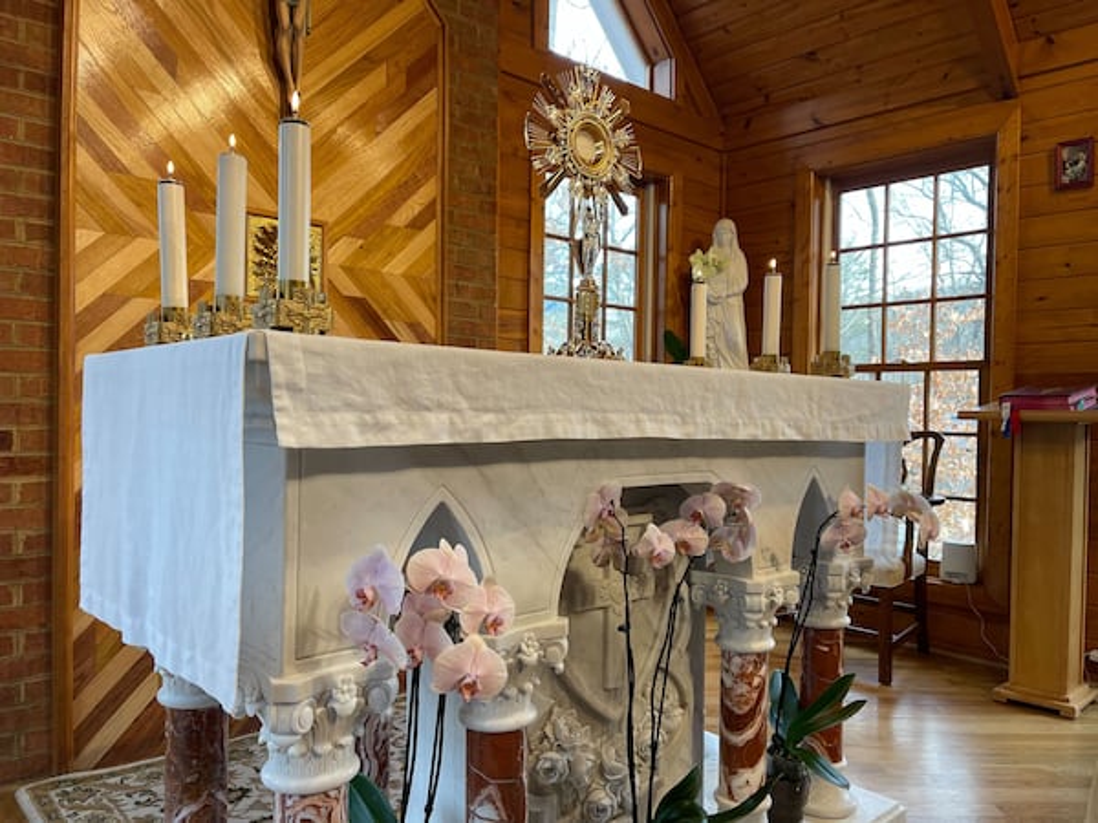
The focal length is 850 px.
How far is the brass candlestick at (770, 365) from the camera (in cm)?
187.9
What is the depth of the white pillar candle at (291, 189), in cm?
110.1
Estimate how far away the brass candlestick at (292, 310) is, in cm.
110.2
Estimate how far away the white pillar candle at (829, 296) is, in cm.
197.9
